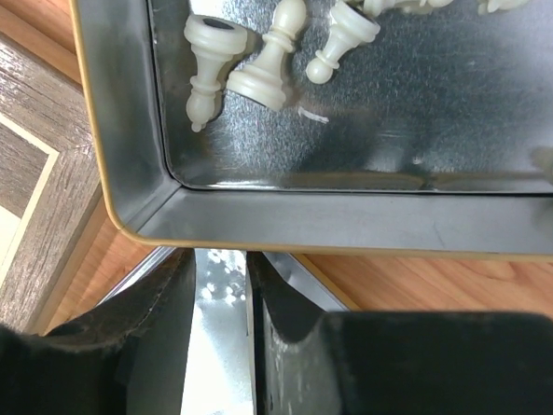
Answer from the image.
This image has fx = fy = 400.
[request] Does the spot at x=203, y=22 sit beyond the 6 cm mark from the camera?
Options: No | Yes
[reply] Yes
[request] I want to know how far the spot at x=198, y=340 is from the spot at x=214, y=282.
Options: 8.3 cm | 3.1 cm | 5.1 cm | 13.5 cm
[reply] 3.1 cm
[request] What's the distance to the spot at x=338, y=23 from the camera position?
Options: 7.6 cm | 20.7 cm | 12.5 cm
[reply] 12.5 cm
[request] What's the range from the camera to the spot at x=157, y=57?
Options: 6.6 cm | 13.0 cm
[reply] 13.0 cm
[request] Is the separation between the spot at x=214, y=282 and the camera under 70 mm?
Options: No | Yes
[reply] No
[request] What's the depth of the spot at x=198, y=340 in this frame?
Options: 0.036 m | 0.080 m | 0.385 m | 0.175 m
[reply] 0.175 m
